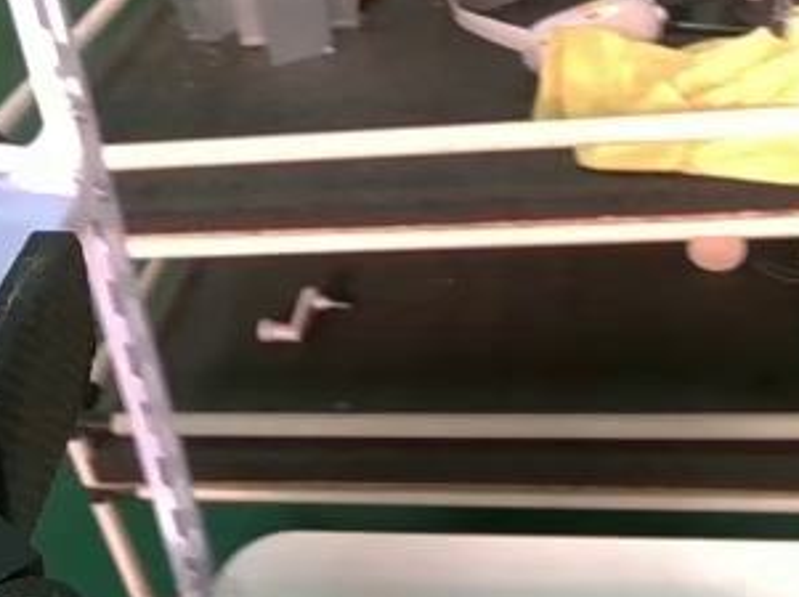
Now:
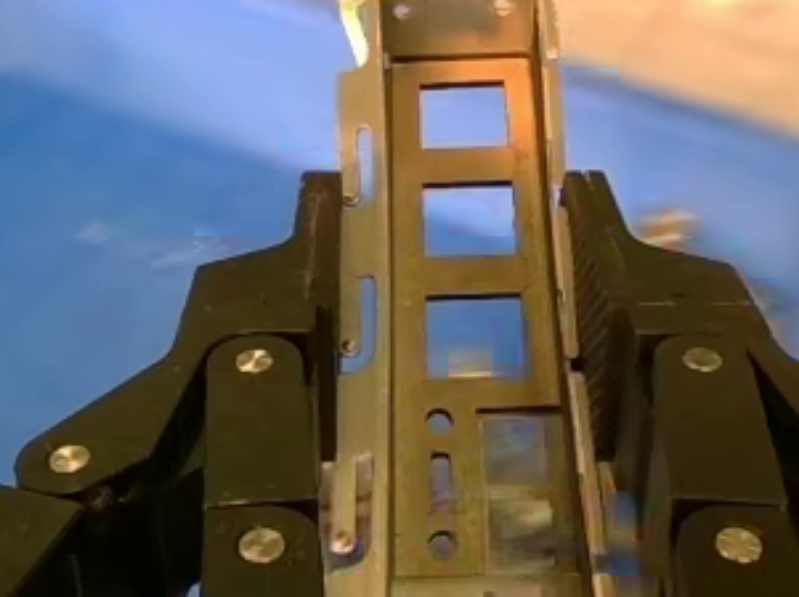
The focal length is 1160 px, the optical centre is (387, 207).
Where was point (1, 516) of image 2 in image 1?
on the gripper
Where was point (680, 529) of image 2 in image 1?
on the gripper
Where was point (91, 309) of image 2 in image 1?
out of view
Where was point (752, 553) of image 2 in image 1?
on the gripper
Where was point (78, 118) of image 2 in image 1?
out of view
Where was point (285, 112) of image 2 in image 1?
out of view
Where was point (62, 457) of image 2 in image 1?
on the gripper
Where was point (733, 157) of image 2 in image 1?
out of view
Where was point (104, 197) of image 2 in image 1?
out of view
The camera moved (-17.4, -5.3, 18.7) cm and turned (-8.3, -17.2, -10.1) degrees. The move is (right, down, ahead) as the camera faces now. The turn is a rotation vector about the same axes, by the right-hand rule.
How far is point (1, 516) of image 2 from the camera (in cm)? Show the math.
In image 1: it moves with the camera, so can't triangulate
Depth by eye ≈ 9.8 cm
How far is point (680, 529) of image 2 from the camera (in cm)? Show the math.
In image 1: it moves with the camera, so can't triangulate
Depth by eye ≈ 9.4 cm
